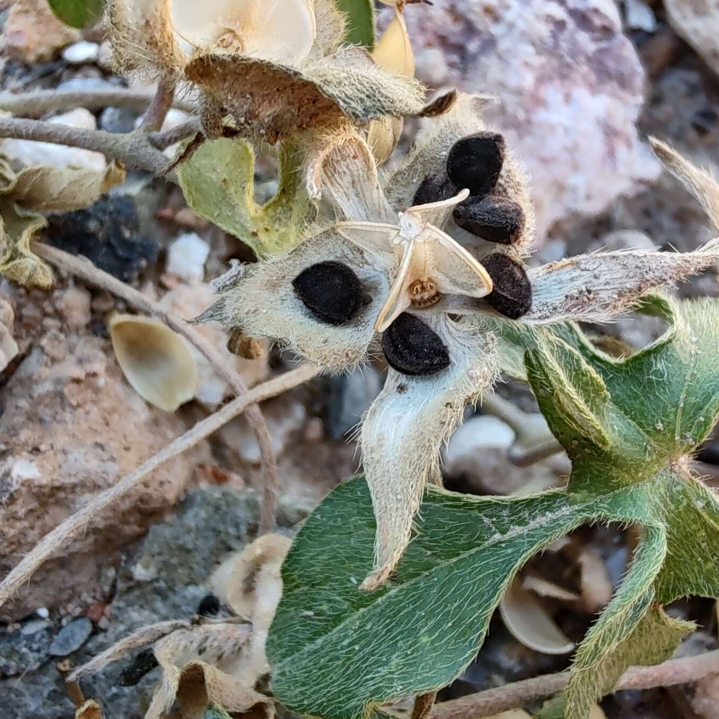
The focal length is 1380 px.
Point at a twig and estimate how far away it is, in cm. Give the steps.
Location: (203, 349)
Endpoints: (39, 242), (275, 524)
Apparent size = sqrt((275 - 39)**2 + (524 - 242)**2) = 368 px
Physical size ~ 2.5 cm
Depth = focal length * physical size / apparent size = 1380 * 2.5 / 368 = 9.4 cm
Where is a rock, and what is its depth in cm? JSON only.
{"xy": [536, 69], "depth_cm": 10.8}
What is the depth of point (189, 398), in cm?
9.6
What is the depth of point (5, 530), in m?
0.087
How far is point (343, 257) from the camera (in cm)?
7.5
